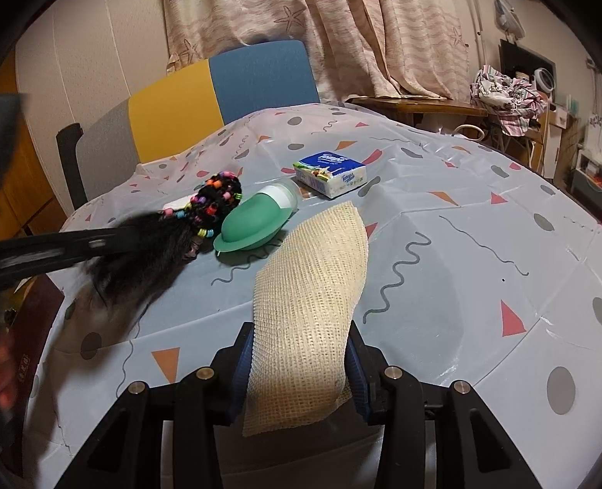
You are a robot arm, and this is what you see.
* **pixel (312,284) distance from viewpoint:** 104 millimetres
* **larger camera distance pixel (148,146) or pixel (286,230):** pixel (148,146)
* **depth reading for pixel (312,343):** 84 millimetres
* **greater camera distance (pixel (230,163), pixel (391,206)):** pixel (230,163)
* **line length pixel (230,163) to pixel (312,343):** 384 millimetres
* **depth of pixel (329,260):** 110 millimetres
